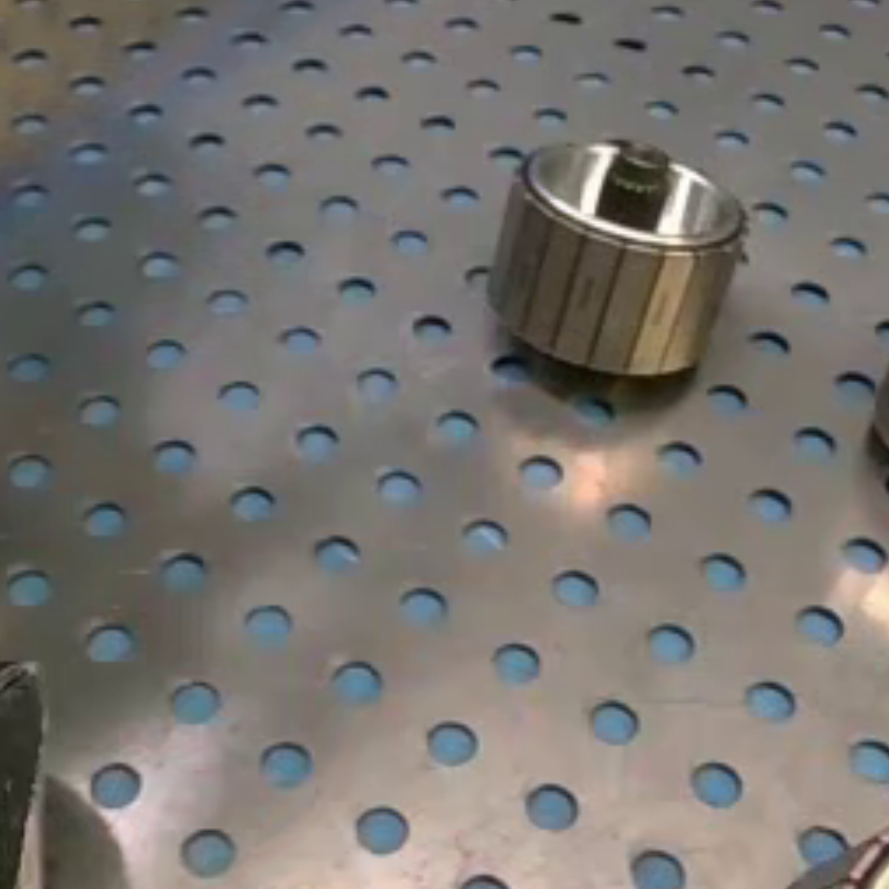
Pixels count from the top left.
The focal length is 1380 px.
If the image were rotated by four quarter turns, would the metal roller sit on the right or left? right
Moving sideways, through which edge could the metal roller leave the frame after the shorter trip: left or right? right
